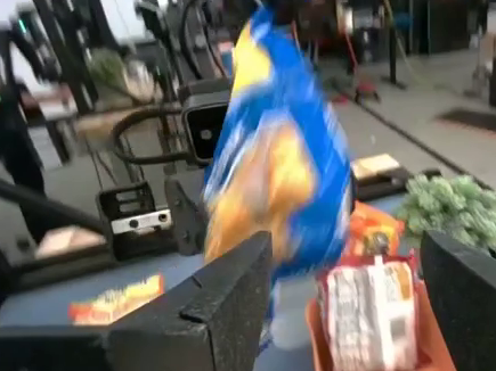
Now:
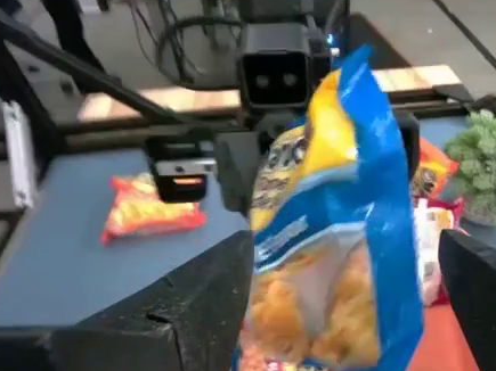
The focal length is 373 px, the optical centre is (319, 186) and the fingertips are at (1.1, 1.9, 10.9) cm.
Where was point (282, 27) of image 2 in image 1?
[218, 93]
